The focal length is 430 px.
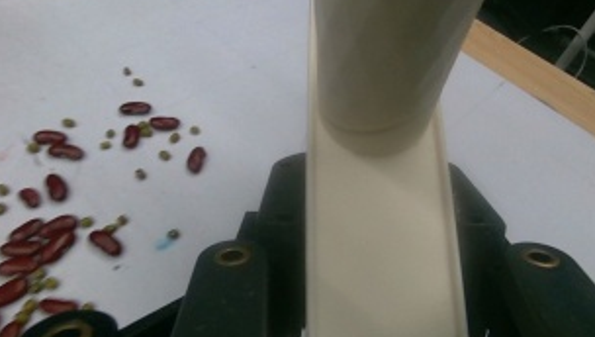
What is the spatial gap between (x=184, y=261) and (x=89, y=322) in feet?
0.437

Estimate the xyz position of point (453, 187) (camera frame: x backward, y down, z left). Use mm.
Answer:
(-91, 4, -34)

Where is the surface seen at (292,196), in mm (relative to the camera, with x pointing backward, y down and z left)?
(-91, 6, 1)

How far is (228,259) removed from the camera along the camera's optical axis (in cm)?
7.5

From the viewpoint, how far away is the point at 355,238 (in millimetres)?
79

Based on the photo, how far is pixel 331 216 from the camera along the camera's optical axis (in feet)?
0.269

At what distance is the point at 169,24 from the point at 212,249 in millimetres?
267

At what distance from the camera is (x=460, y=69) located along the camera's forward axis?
1.044 ft

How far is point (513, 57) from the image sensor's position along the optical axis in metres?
0.365

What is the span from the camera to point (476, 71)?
0.320m

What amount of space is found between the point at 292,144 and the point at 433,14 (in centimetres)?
18.5

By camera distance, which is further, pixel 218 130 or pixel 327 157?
pixel 218 130

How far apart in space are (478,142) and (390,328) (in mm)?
230

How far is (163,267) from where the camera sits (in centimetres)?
19.1

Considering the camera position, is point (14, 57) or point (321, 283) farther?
point (14, 57)

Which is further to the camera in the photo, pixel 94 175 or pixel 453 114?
pixel 453 114

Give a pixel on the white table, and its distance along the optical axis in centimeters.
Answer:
[578, 187], 25.5 centimeters

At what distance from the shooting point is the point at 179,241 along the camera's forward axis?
0.653 ft

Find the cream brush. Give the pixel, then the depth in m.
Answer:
(384, 267), 0.075 m
